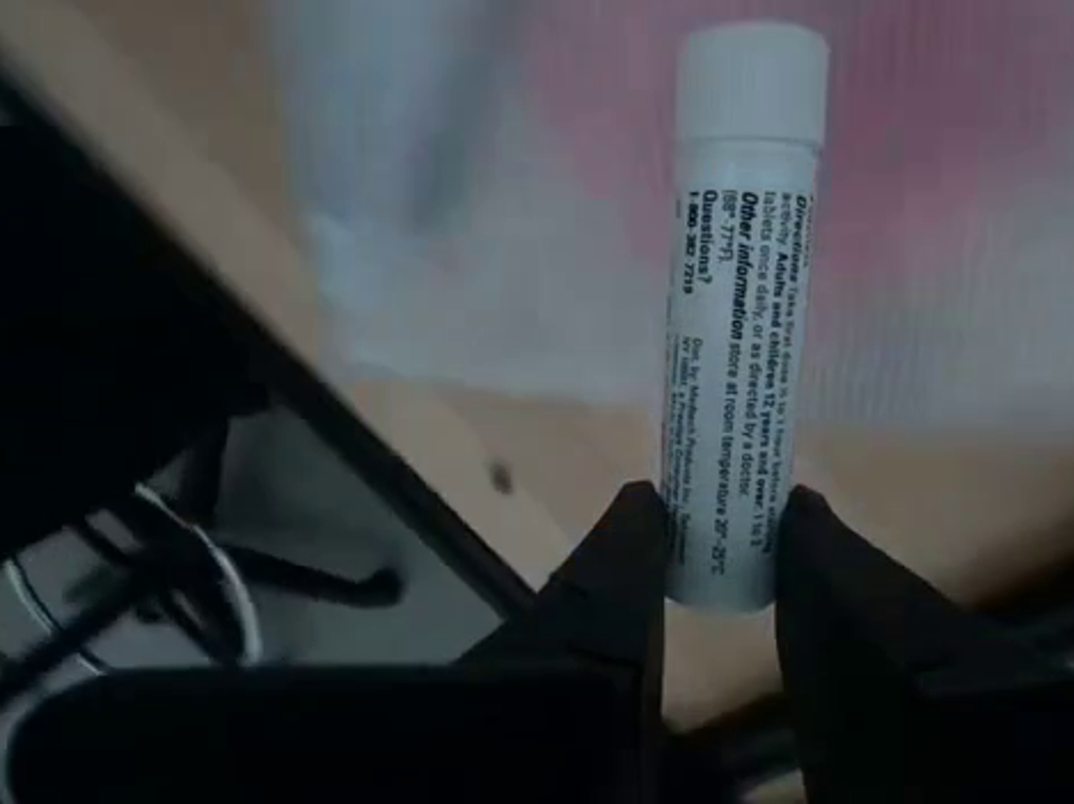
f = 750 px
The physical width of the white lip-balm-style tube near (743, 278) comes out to 0.017 m.
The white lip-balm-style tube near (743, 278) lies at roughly 0.090 m from the camera.
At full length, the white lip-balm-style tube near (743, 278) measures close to 0.071 m.
